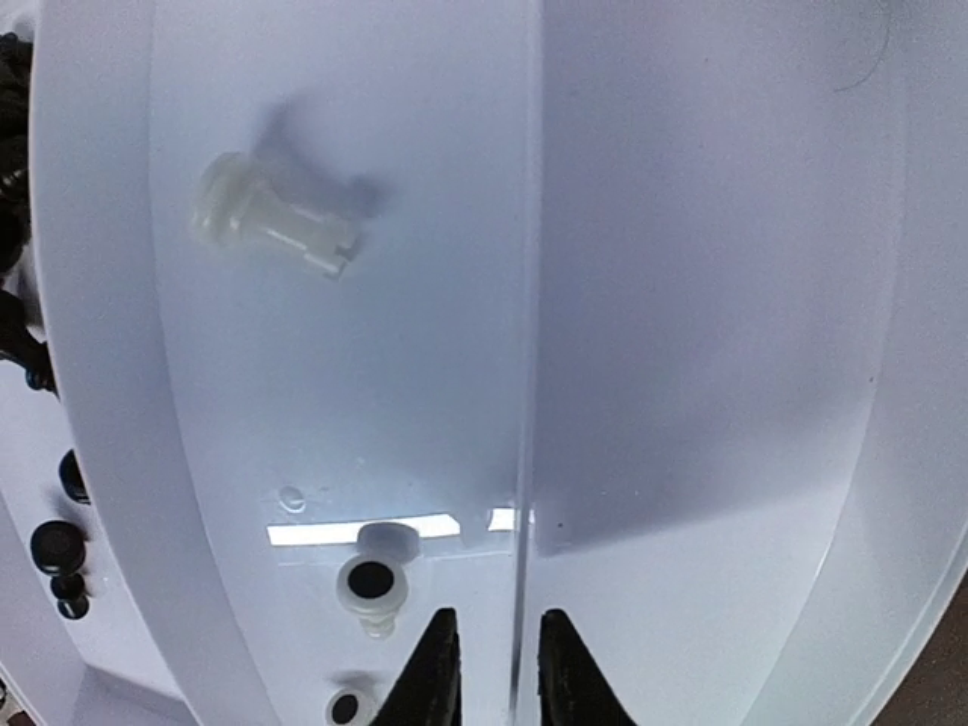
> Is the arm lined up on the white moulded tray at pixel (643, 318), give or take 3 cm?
No.
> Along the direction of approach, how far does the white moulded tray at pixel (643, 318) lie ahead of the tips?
2.3 cm.
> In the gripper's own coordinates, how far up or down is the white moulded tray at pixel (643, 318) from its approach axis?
Up 5.8 cm.
